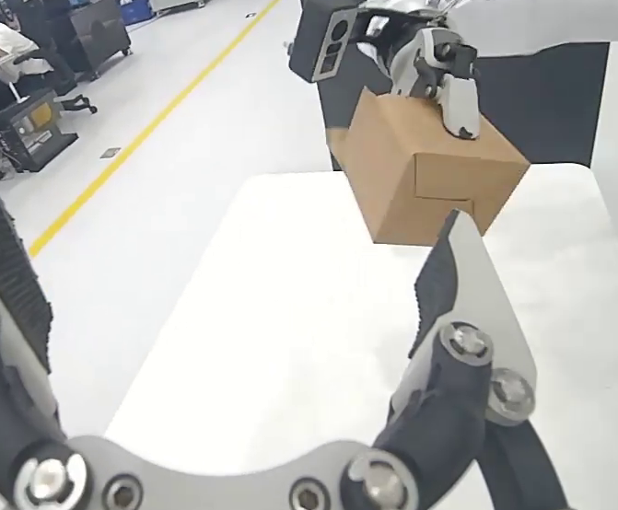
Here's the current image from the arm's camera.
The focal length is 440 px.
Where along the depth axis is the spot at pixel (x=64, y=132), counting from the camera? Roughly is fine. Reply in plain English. It's roughly 310 centimetres from the lens.
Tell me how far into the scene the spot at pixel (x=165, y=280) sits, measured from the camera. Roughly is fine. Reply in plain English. Roughly 172 centimetres.
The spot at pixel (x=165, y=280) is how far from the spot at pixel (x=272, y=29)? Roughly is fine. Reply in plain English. Estimated: 307 centimetres.
